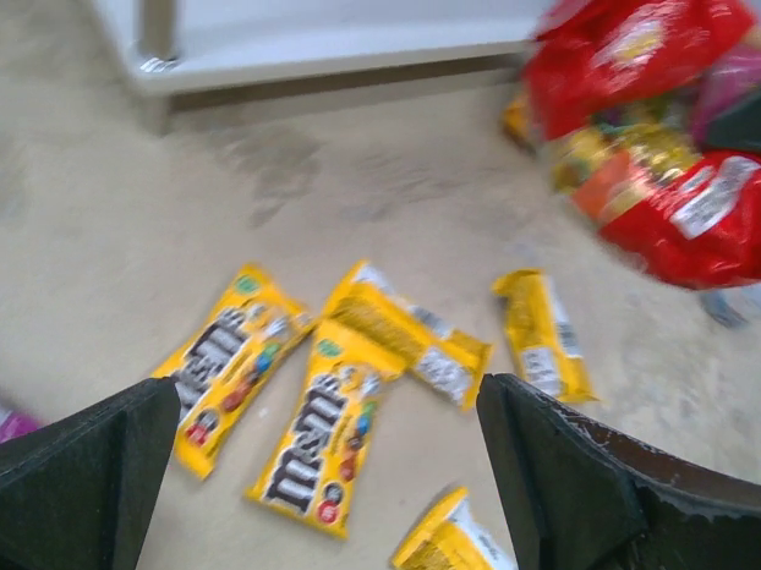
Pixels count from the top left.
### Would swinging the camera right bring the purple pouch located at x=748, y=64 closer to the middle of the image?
yes

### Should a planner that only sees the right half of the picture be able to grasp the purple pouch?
yes

